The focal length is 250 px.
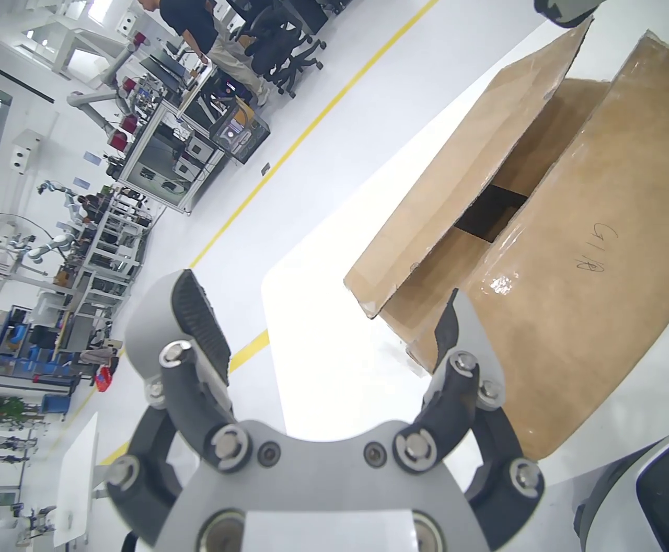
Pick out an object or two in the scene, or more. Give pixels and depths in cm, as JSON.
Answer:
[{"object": "box", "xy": [553, 293], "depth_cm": 17.7}]

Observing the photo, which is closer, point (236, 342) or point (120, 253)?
point (236, 342)

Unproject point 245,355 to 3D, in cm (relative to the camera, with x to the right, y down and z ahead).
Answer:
(-52.9, 51.5, 165.5)

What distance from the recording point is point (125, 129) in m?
3.051

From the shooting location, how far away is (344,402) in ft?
1.464

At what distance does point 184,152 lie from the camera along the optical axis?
2.873m

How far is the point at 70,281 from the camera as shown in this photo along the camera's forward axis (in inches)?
167.65

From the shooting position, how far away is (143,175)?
9.694ft

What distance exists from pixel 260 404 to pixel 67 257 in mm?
5083

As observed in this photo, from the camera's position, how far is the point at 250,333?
1699mm

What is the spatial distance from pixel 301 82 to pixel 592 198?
3.039 m

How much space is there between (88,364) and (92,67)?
240.43 inches

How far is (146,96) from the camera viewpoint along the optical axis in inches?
103.12

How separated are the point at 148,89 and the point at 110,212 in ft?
9.639

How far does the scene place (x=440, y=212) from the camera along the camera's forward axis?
20.5 centimetres

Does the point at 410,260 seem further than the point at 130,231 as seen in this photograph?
No

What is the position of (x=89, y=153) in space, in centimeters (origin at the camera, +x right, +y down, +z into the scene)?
(-505.2, -267.7, 497.5)

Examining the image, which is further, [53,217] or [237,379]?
[53,217]
